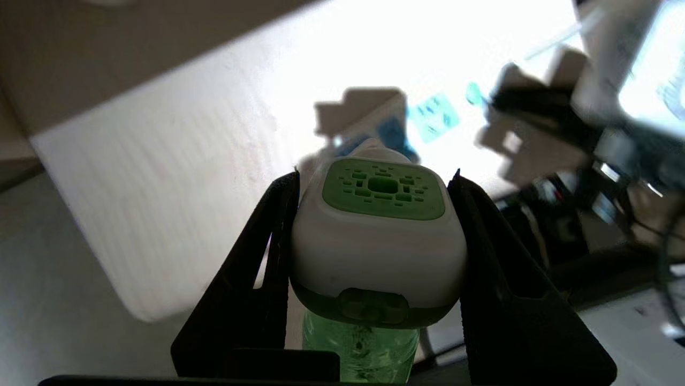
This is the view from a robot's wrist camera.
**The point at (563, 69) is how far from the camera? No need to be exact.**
28 centimetres.

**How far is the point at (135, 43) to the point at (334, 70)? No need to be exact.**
17 centimetres.

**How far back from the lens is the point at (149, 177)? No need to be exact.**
32 centimetres.

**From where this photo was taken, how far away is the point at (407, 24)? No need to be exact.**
28 centimetres.

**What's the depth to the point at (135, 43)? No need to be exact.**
30 centimetres.

